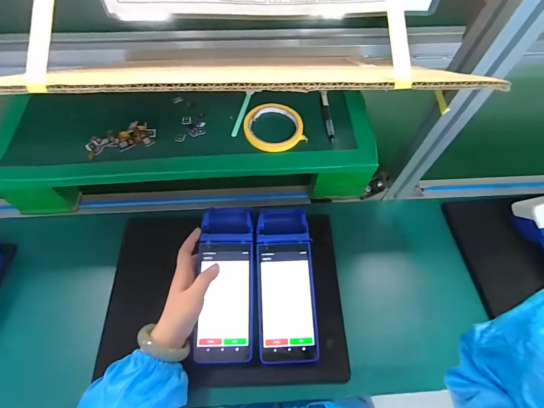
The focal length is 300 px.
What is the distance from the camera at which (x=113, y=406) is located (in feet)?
1.041

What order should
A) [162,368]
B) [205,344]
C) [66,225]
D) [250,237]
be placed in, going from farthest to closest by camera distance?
[66,225] → [250,237] → [205,344] → [162,368]

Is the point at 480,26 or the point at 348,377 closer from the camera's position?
the point at 480,26

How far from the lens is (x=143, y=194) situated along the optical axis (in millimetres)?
582

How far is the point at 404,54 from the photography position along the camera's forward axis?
0.550 ft

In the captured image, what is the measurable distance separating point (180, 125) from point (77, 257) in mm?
329

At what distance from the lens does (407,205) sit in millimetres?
552

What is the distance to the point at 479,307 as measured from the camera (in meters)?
0.450

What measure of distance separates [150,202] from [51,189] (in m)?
0.163

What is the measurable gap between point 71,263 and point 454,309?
2.169 ft

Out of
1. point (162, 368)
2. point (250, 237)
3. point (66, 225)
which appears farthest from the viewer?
point (66, 225)

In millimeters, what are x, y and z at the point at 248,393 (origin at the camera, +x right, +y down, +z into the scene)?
(-31, 256, 405)

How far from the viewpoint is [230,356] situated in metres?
0.396

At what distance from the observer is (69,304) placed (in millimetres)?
544

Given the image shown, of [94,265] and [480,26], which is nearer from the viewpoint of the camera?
[480,26]

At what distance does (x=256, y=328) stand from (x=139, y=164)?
30.1 cm

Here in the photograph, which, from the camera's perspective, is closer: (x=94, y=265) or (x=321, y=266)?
(x=321, y=266)

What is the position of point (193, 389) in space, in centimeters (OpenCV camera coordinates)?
(-10.1, 24.0, 38.8)

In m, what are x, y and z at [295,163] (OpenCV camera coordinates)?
(0.038, -0.064, 0.477)

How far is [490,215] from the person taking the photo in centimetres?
49.7

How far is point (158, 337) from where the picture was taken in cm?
37.2

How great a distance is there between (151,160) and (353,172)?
1.039ft

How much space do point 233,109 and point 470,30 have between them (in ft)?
1.091
